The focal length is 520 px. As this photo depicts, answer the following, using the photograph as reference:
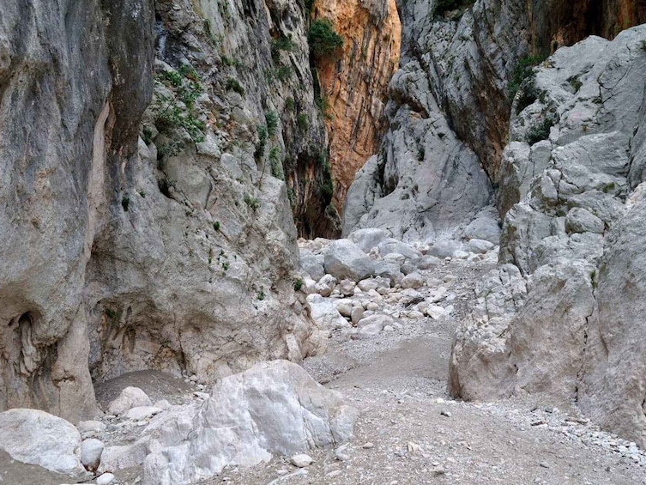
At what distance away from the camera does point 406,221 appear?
30342mm

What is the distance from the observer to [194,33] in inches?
503

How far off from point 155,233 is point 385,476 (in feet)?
22.3

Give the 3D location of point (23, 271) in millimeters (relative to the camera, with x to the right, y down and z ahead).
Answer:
(-3501, 342, 6242)

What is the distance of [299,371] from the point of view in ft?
19.2

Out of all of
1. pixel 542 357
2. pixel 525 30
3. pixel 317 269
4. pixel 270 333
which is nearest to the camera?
pixel 542 357

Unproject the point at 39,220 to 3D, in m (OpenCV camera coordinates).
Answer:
(-3.41, -0.27, 6.41)

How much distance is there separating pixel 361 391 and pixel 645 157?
6227 millimetres

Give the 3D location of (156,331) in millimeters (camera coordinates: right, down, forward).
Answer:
(-3142, 1688, 10006)

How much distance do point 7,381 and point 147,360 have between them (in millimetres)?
3491

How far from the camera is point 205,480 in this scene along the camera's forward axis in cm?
492

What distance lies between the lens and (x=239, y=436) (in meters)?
5.28

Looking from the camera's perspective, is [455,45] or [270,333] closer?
[270,333]

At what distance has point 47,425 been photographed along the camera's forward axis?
584cm

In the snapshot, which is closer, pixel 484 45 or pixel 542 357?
pixel 542 357

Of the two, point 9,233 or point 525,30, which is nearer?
point 9,233

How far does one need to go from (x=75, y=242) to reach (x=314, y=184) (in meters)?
29.7

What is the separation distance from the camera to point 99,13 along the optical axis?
7.83 m

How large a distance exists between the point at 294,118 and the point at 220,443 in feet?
88.0

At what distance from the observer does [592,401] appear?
624cm

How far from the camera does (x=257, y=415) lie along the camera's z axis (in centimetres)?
538

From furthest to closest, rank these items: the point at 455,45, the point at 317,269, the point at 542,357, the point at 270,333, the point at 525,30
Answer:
the point at 455,45 → the point at 525,30 → the point at 317,269 → the point at 270,333 → the point at 542,357

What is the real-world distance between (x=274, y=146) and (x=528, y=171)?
27.4 ft
